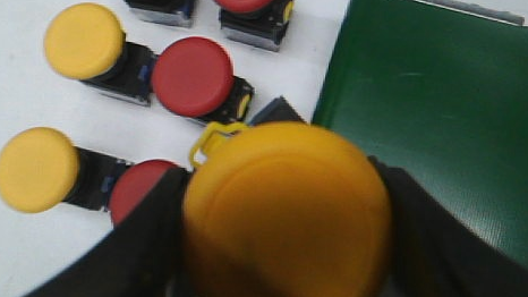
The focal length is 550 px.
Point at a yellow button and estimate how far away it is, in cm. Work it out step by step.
Location: (286, 231)
Endpoints: (184, 234), (391, 234)
Apparent span = 391 - 184 = 207 px
Real span ≈ 3.8 cm
Depth = focal length · real span / apparent span = 550 · 3.8 / 207 = 10.1 cm
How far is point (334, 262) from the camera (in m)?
0.100
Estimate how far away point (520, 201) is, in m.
0.236
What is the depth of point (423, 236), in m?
0.090
